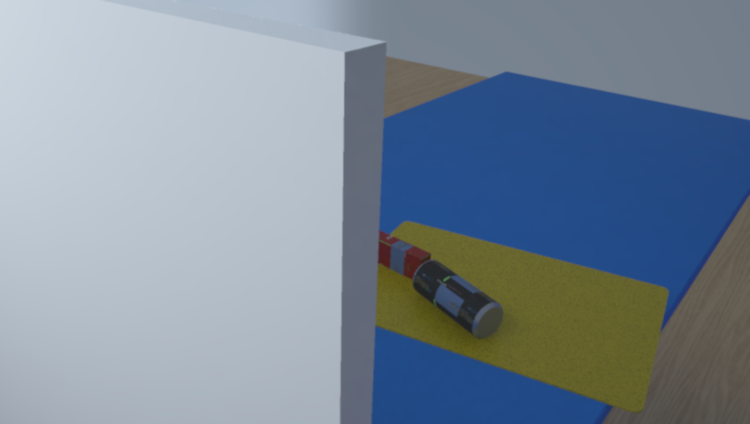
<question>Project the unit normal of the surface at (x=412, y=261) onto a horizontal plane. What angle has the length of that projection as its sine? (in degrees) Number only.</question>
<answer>89</answer>
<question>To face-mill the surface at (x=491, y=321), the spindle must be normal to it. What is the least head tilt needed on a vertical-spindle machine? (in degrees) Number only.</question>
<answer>90</answer>
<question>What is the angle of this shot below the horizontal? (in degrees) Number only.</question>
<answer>26</answer>
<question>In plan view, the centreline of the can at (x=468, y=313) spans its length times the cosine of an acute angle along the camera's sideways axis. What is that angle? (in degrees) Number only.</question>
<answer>56</answer>
